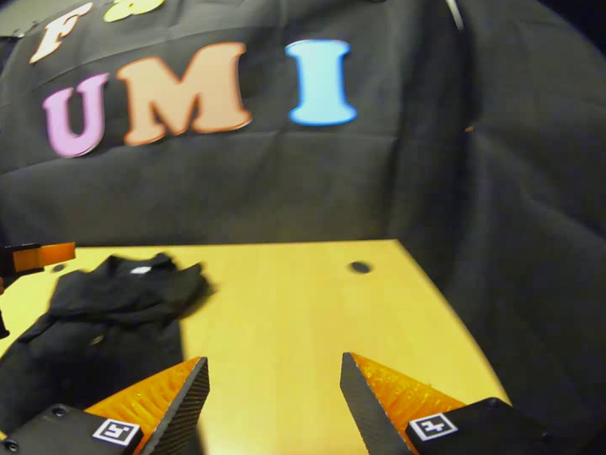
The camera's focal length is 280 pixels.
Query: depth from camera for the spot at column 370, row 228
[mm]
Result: 872 mm
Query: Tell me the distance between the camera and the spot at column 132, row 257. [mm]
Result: 715 mm
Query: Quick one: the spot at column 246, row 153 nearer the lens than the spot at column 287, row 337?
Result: No
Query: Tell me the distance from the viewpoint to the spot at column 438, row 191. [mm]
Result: 882 mm
